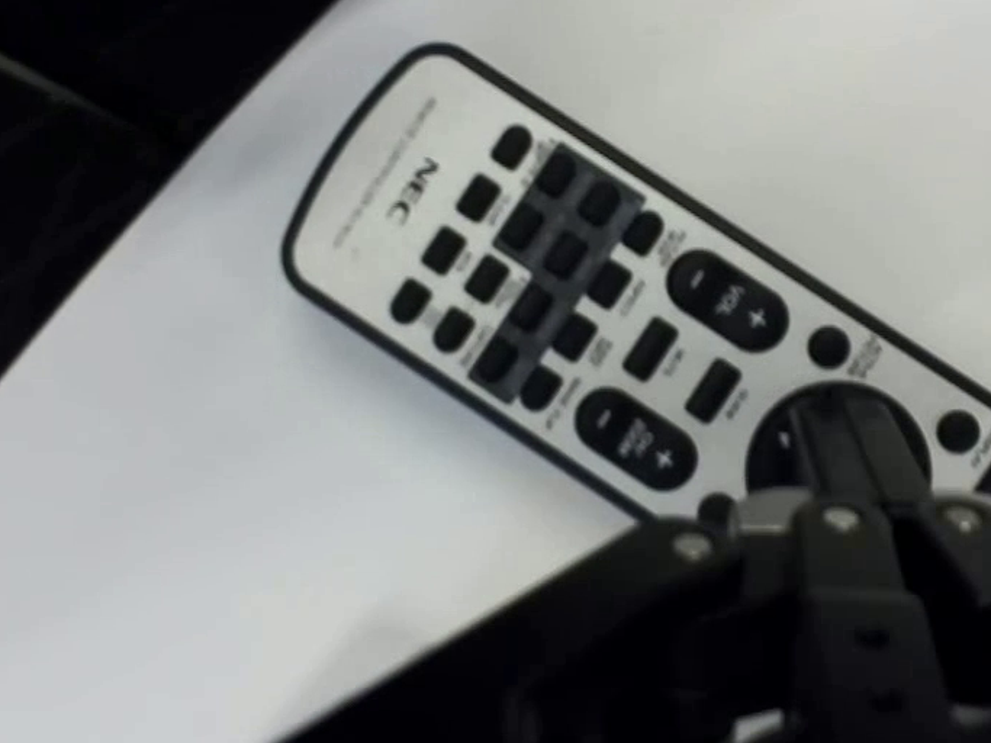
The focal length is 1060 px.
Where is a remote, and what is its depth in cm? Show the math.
Location: (618, 331)
Edges: (627, 507), (786, 263)
Span in pixels = sqrt((786 - 627)^2 + (507 - 263)^2) = 291 px
Real span: about 5.2 cm
Depth = focal length * real span / span in pixels = 1060 * 5.2 / 291 = 18.9 cm
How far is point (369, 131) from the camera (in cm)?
19.4
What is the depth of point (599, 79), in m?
0.199
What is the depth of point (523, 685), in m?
0.097
